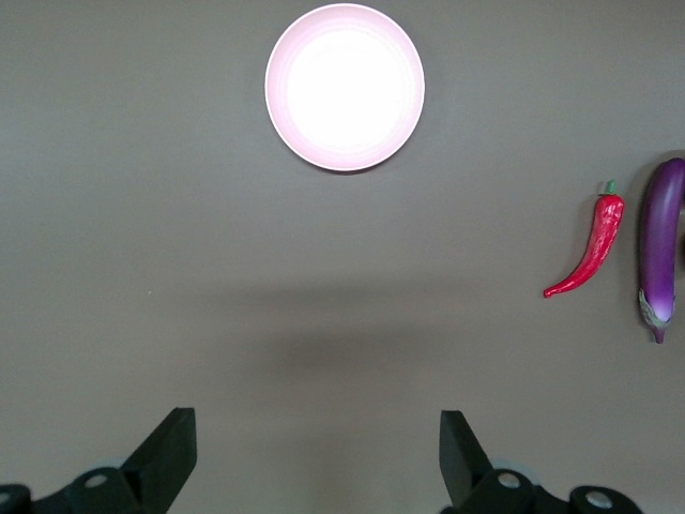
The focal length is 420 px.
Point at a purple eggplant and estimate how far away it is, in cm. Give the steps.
Position in the image: (660, 250)
Endpoints: (650, 328), (666, 161)
Apparent size = √((666 − 650)² + (328 − 161)²) = 168 px
Physical size ≈ 22.6 cm
Distance from the camera = focal length × physical size / apparent size = 420 × 22.6 / 168 = 56.5 cm
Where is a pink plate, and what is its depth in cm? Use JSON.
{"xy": [345, 87], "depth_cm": 52.6}
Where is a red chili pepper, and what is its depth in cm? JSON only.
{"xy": [589, 252], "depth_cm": 56.1}
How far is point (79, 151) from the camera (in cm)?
54.3
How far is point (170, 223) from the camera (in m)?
0.560
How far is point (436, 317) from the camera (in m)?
0.584
